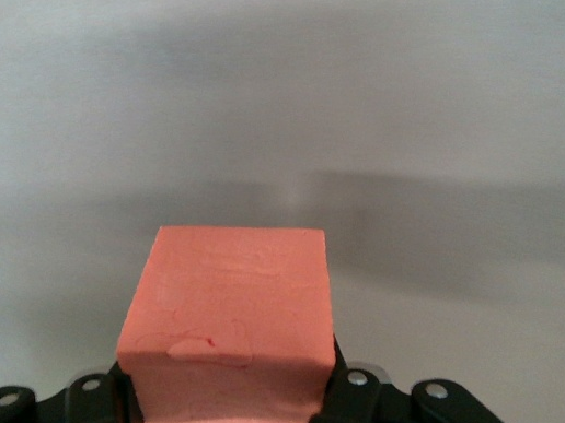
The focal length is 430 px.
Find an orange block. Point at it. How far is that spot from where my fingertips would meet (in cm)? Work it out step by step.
Where the fingertips would meet: at (236, 339), depth ≈ 16.4 cm
Orange block: at (226, 350), depth ≈ 11.3 cm
Forward = object depth - fingertip depth = 11.3 - 16.4 = -5.1 cm
Right of the fingertips ≈ 0.1 cm
Down from the fingertips ≈ -1.6 cm
Distance = sqrt(forward^2 + right^2 + down^2) = sqrt((-5.1)^2 + 0.1^2 + (-1.6)^2) = 5.3 cm
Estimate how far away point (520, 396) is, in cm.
23.2
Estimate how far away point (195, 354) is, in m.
0.112
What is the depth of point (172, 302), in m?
0.125
